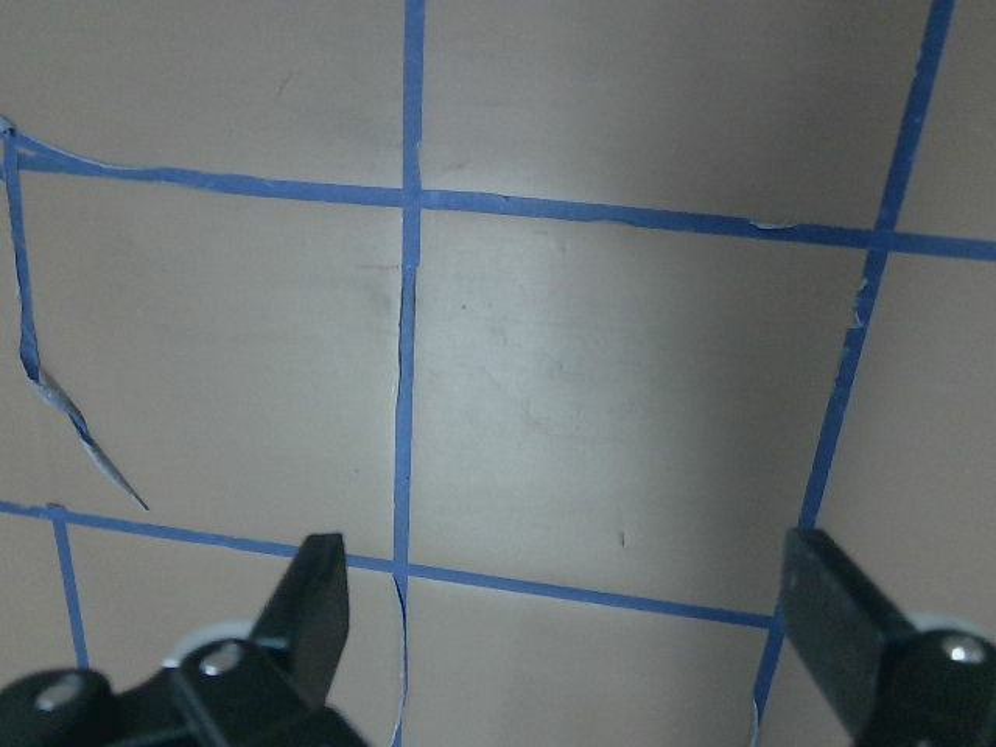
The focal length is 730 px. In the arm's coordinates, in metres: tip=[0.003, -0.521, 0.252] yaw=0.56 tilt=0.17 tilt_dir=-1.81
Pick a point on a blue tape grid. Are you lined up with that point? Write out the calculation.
Blue tape grid: pixel (36, 156)
Going straight down, the gripper lands at: (596, 297)
Offset right in the image ≈ -0.314 m
Offset up in the image ≈ 0.078 m
Image right, in the arm's axes = (cos(yaw), sin(yaw)) = (cos(0.56), sin(0.56)) = (0.847, 0.531)
Image up, in the arm's axes = (-sin(yaw), cos(yaw)) = (-0.531, 0.847)
Move = offset right × image right + offset up × image up = -0.314 × (0.847, 0.531) + 0.078 × (-0.531, 0.847) = (-0.307, -0.101) m
Goal = tip + move = (0.003, -0.521) + (-0.307, -0.101) = (-0.304, -0.622) m
Distance to move = √((-0.307)² + (-0.101)²) = 0.323 m
Lined up (within 0.02 m)? 0.323 ≥ 0.02, so no
